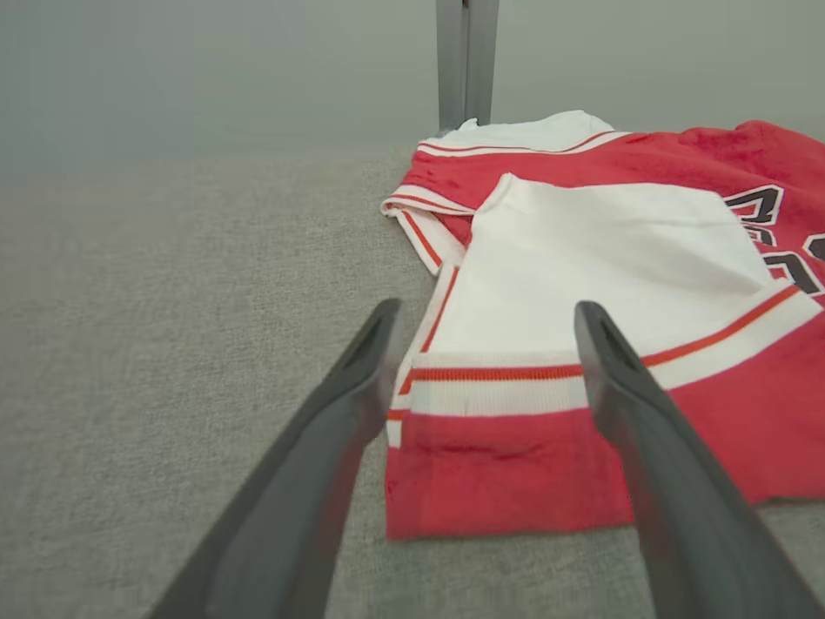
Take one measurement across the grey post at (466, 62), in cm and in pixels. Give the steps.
Real span ≈ 7.5 cm
Edge pixels: (438, 62), (494, 62)
Span in the image = 494 - 438 = 56 px
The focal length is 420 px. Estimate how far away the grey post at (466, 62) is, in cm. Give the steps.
Distance = focal length × real span / span in the image = 420 × 7.5 / 56 = 56.2 cm
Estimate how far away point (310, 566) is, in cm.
6.0
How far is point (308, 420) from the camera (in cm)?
7.2
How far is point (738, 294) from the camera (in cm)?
16.7
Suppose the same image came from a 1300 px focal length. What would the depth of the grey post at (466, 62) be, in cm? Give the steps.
Distance = focal length × real span / span in the image = 1300 × 7.5 / 56 = 174.1 cm
